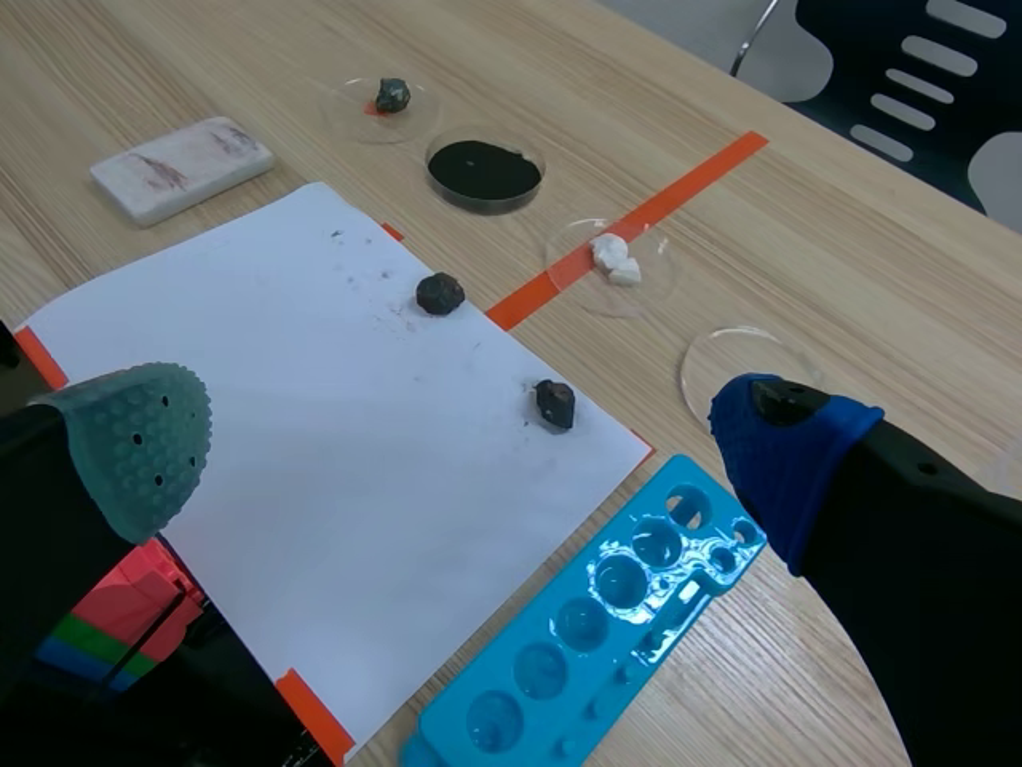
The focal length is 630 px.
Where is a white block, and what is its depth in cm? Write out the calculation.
Location: (194, 163)
Edges: (112, 199), (252, 139)
Apparent size = √((252 − 112)² + (199 − 139)²) = 152 px
Actual size ≈ 9.9 cm
Distance from the camera = focal length × actual size ÷ apparent size = 630 × 9.9 ÷ 152 = 41.0 cm
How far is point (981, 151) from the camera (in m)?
0.98
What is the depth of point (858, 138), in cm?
108.0
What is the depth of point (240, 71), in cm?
50.6
